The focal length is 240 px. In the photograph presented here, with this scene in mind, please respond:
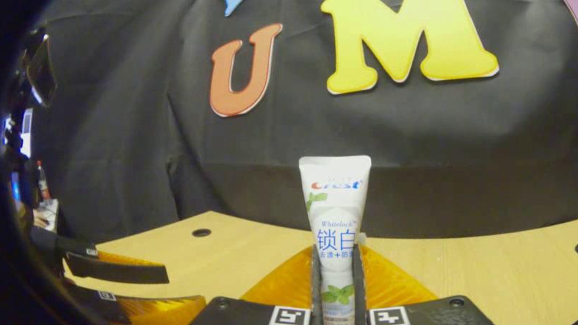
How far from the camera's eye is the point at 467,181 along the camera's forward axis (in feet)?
1.049

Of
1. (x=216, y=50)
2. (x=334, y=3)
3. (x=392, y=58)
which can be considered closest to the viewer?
(x=392, y=58)

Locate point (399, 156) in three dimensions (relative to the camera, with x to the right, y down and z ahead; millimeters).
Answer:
(206, -12, 392)

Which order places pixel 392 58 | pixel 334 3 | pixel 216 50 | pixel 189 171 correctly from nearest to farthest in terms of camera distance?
pixel 392 58 < pixel 334 3 < pixel 216 50 < pixel 189 171

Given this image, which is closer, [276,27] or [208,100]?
[276,27]

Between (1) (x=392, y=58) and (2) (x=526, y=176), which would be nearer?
(2) (x=526, y=176)

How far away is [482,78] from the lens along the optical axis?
0.268 m

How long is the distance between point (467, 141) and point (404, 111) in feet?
0.449

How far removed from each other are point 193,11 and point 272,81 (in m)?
0.785

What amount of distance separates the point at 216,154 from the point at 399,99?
1.875 feet

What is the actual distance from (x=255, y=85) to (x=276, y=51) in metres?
0.124

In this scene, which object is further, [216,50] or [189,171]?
[189,171]

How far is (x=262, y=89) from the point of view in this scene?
600 mm

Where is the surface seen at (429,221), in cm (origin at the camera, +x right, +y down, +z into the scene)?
(27.1, 14.1, 37.8)

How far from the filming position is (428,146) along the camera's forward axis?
356 mm

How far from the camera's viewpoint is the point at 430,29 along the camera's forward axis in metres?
0.311

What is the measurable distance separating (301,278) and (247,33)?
2.578 feet

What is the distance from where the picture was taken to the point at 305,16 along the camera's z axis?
505 mm

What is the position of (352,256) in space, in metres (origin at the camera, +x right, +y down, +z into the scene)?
(0.033, 0.061, 0.116)

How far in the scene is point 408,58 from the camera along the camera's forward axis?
1.172ft

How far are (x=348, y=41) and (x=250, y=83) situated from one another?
0.314 metres

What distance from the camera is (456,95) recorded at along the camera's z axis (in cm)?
30.9

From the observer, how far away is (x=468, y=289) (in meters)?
0.195
